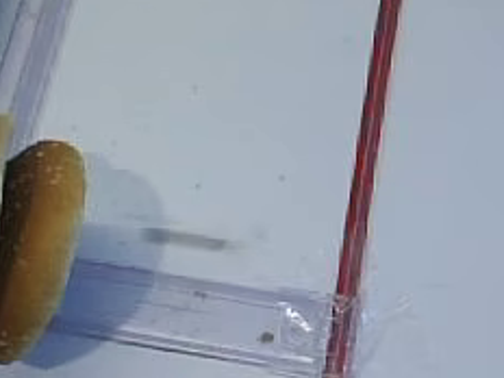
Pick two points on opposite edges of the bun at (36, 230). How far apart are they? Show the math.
Real size: about 8.6 cm
Edge pixels: (16, 359), (51, 143)
Size in pixels = sqrt((51 - 16)^2 + (359 - 143)^2) = 219 px
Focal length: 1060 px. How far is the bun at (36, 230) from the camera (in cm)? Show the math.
Distance from the camera = focal length * real size / size in pixels = 1060 * 8.6 / 219 = 41.6 cm
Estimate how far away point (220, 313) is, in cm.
47.3
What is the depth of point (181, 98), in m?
0.520
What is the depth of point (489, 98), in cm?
52.5
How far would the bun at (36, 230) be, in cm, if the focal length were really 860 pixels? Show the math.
Distance from the camera = focal length * real size / size in pixels = 860 * 8.6 / 219 = 33.8 cm
